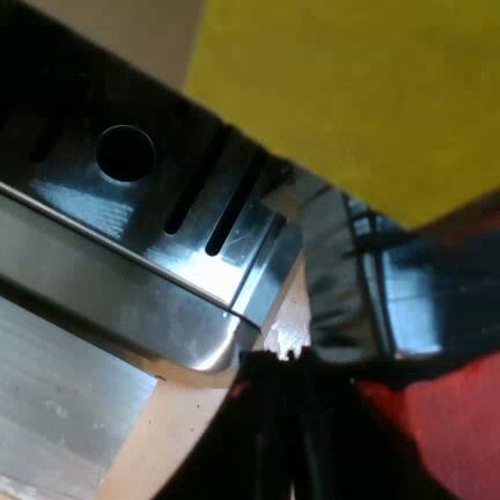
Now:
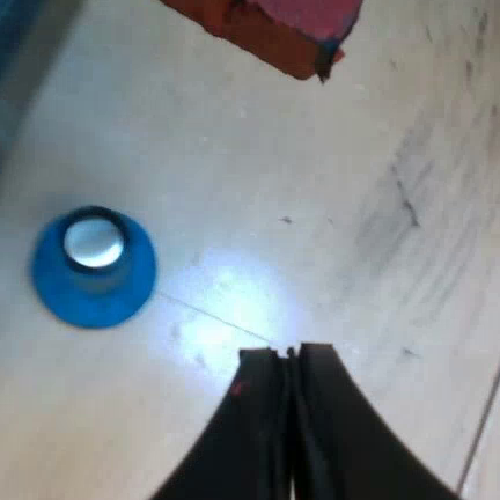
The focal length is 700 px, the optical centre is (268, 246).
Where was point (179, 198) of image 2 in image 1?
hidden
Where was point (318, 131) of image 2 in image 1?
out of view
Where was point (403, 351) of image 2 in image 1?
out of view
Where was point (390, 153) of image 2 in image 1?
out of view
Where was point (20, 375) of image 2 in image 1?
hidden
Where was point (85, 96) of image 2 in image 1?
hidden
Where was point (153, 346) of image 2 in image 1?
hidden
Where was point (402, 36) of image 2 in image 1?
out of view
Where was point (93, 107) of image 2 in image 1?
hidden
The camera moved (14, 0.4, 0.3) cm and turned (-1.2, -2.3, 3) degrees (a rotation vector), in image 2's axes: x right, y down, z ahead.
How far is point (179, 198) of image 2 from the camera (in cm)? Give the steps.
In image 1: hidden, so can't triangulate
Estimated depth ≈ 31.6 cm
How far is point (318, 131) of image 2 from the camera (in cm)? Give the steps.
In image 1: out of view, so can't triangulate
Estimated depth ≈ 33.6 cm
